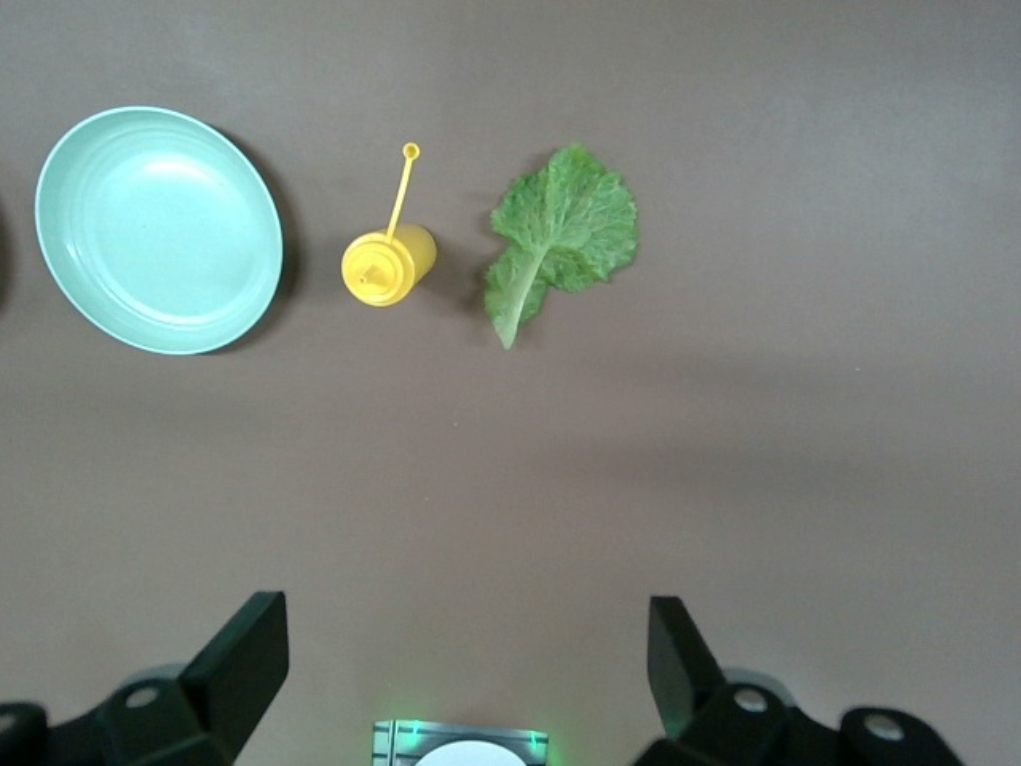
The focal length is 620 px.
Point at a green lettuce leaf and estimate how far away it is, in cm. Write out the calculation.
Location: (565, 216)
Edges: (485, 282), (625, 187)
Apparent size = sqrt((625 - 485)^2 + (282 - 187)^2) = 169 px
Actual size: about 14.2 cm
Distance = focal length * actual size / apparent size = 620 * 14.2 / 169 = 52.1 cm
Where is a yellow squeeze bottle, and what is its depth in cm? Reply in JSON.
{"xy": [385, 264], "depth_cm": 39.1}
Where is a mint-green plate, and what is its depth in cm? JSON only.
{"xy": [157, 222], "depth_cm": 52.1}
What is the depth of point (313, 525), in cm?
61.5
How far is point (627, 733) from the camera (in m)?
0.70
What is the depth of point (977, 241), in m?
0.54
